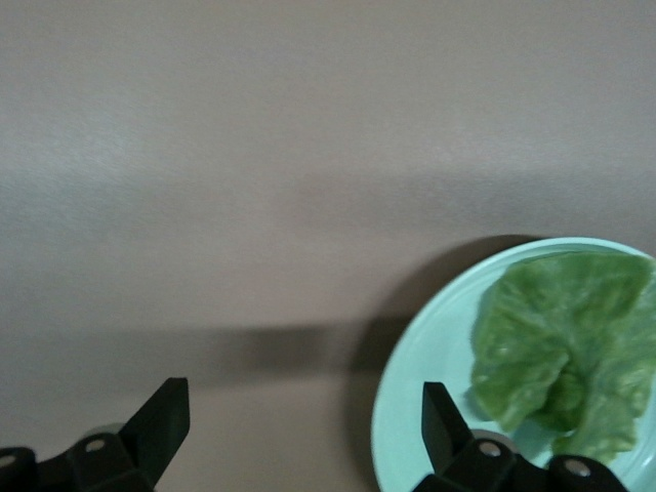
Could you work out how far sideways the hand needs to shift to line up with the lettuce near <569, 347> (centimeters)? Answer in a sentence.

The TCP must translate sideways to align with the lettuce near <569, 347>, by 13.5 centimeters to the right.

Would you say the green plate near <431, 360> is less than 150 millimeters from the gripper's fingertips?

Yes

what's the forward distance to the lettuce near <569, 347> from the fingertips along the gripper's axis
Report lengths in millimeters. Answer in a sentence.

For the fingertips to be even with the lettuce near <569, 347>, the arm must advance 43 millimeters.

